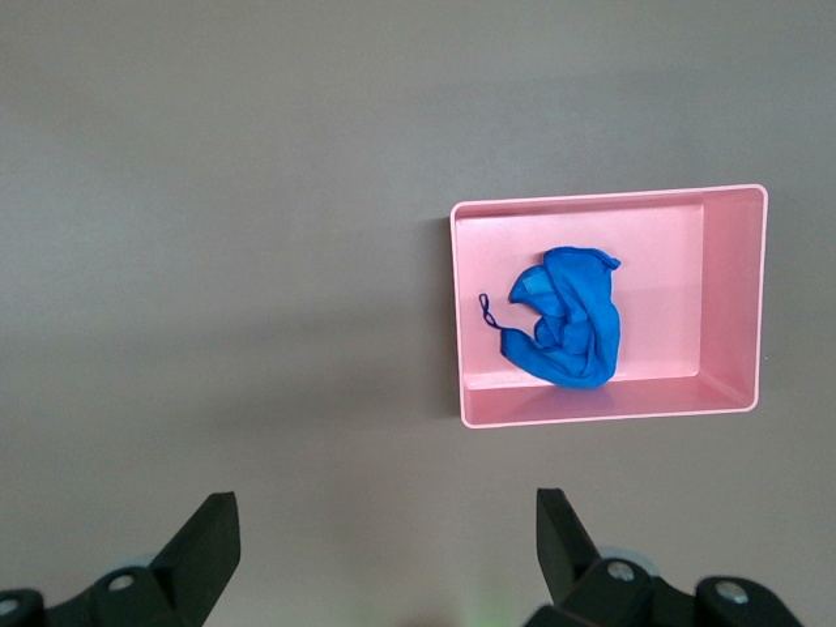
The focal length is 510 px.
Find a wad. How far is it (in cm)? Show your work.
Pixel: (575, 325)
Opposite edges: (549, 250), (549, 382)
Size in pixels = 382 - 250 = 132 px
Real size ≈ 16.1 cm
Distance = focal length * real size / size in pixels = 510 * 16.1 / 132 = 62.2 cm
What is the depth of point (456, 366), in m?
0.64
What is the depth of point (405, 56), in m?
0.58
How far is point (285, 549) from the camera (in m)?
0.69
